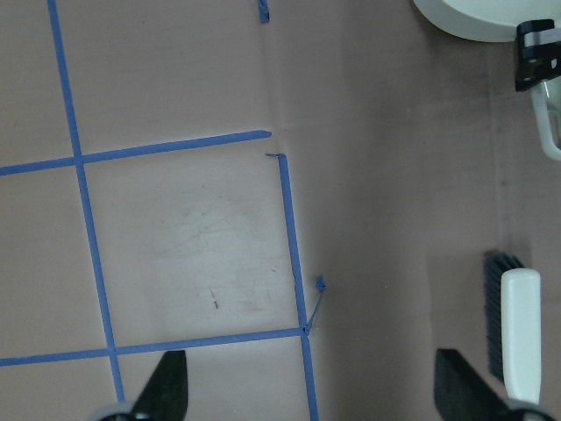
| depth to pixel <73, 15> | 47 cm |
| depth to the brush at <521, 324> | 42 cm |
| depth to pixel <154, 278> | 49 cm |
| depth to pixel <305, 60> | 46 cm |
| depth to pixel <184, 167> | 48 cm |
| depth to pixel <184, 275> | 49 cm |
